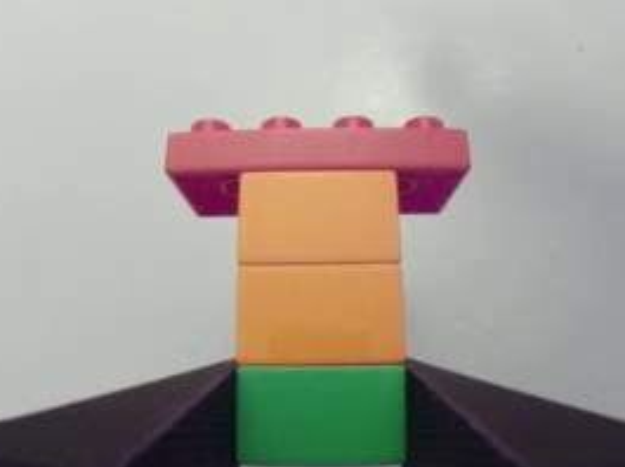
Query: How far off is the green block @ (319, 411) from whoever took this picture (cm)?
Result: 9.7
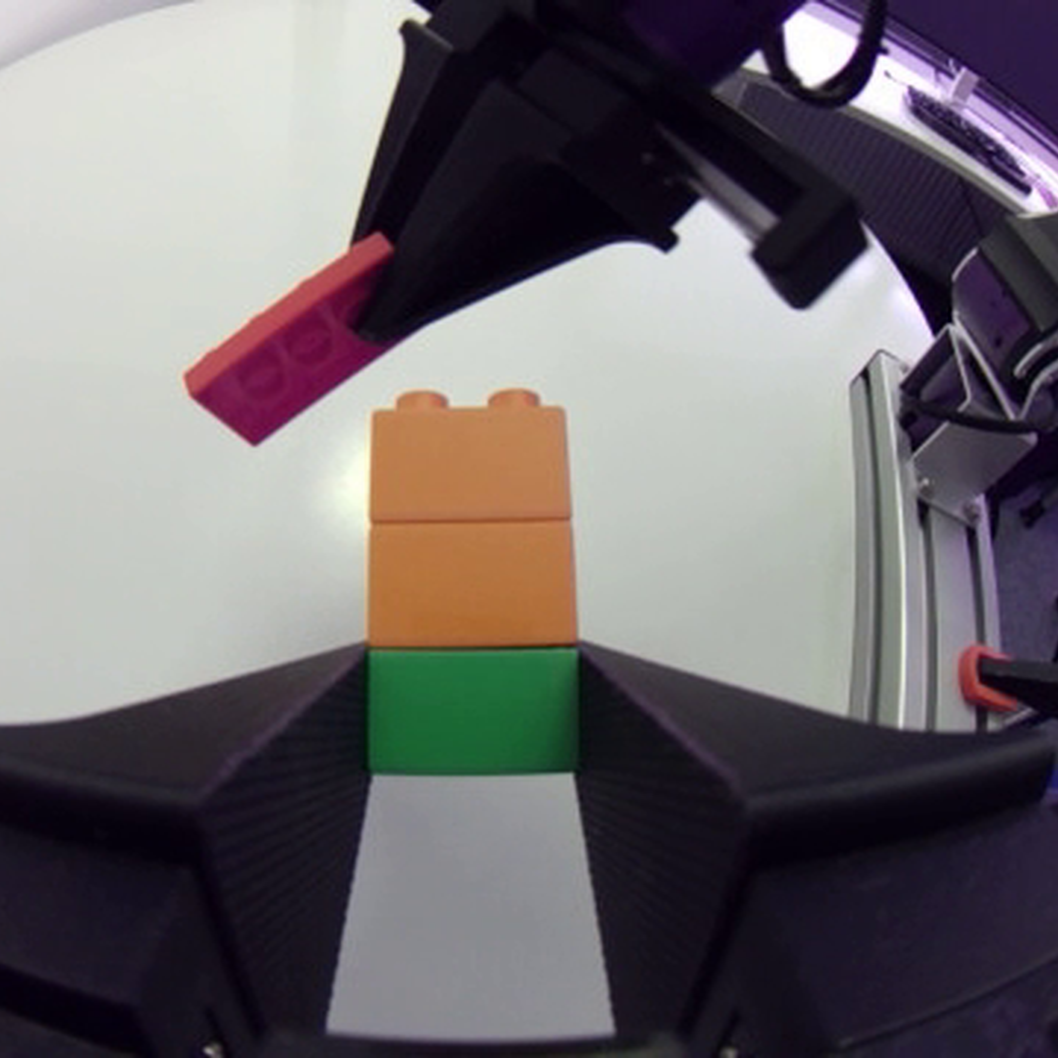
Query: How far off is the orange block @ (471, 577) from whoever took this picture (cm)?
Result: 10.2
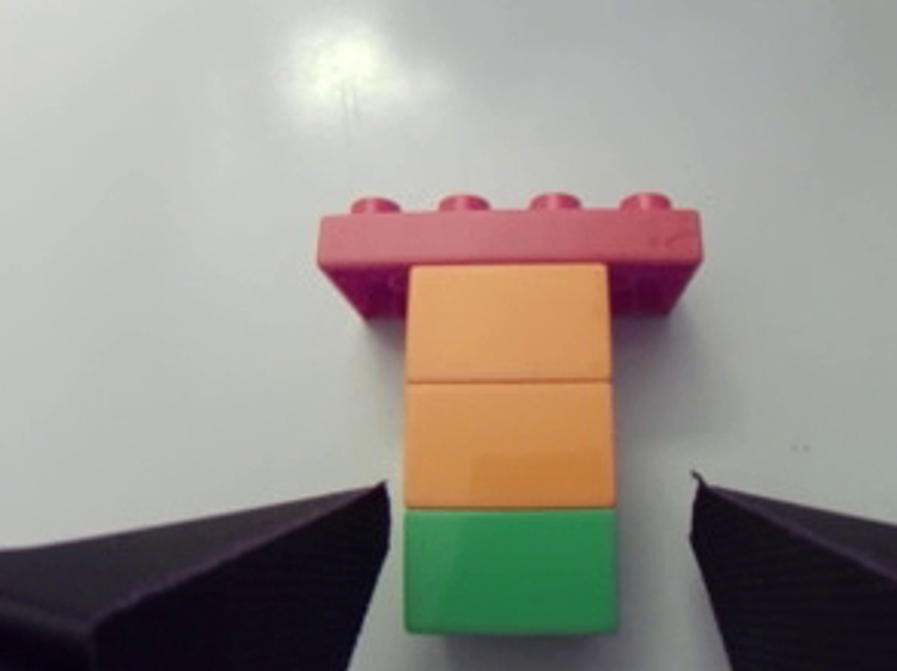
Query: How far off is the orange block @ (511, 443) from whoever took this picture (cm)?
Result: 11.0
